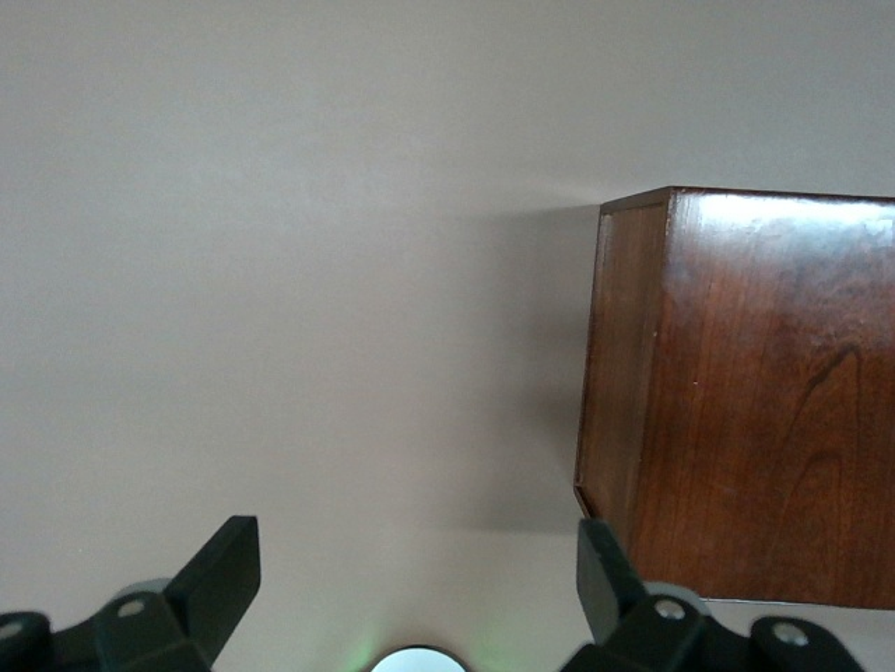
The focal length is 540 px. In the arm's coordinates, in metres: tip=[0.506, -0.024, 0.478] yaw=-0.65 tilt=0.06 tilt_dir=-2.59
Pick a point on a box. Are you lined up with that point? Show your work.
Box: pixel (755, 392)
Where the gripper would land: (452, 337)
Error right in the image: about 0.248 m
Error up in the image: about -0.020 m
Image right, in the arm's axes = (cos(yaw), sin(yaw)) = (cos(-0.65), sin(-0.65)) = (0.796, -0.605)
Image up, in the arm's axes = (-sin(yaw), cos(yaw)) = (0.605, 0.796)
Move = error right * image right + error up * image up = 0.248 * (0.796, -0.605) + (-0.020) * (0.605, 0.796) = (0.185, -0.166) m
Goal = tip + move = (0.506, -0.024) + (0.185, -0.166) = (0.691, -0.190) m
Distance to move = sqrt(0.185^2 + (-0.166)^2) = 0.249 m
Lined up (within 0.02 m)? 0.249 >= 0.02, so no
